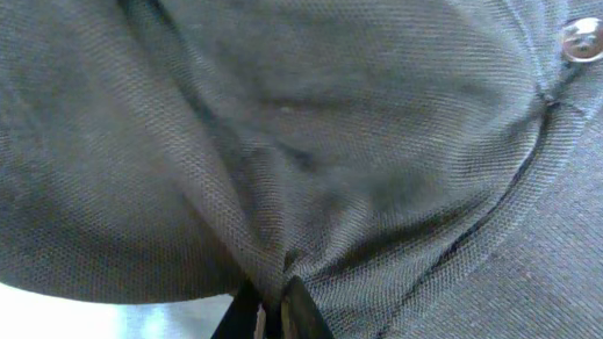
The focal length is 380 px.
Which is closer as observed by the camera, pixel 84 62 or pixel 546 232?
pixel 84 62

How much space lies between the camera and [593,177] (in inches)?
4.90

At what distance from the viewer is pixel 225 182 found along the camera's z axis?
102mm

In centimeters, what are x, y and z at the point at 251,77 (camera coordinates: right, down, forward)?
(-1.4, -2.5, 10.2)

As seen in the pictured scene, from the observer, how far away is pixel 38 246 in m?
0.099

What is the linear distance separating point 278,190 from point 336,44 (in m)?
0.043

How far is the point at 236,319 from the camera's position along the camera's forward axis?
0.068 meters

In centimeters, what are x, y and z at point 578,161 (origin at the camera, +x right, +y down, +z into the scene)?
(8.6, -0.2, 12.4)

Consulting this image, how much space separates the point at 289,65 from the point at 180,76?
3.0 cm

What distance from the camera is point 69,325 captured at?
0.354 ft

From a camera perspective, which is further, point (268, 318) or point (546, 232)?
point (546, 232)

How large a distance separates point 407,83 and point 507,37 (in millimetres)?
34

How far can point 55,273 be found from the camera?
0.329 ft

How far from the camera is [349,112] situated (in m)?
0.108

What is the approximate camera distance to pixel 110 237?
0.338 feet

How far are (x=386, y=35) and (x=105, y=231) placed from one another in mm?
94

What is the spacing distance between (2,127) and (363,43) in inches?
3.96

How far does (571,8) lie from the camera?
0.400 ft

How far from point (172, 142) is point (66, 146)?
0.030 metres

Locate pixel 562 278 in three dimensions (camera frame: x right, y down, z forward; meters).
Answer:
(0.080, 0.033, 0.123)
